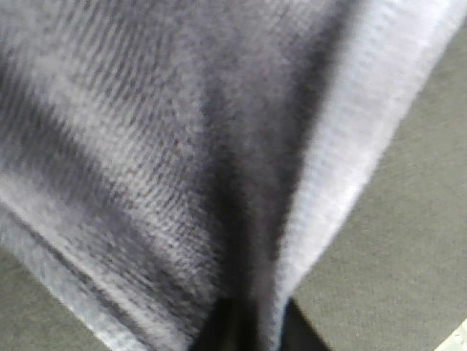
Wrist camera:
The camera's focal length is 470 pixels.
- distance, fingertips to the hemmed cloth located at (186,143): 50 mm.
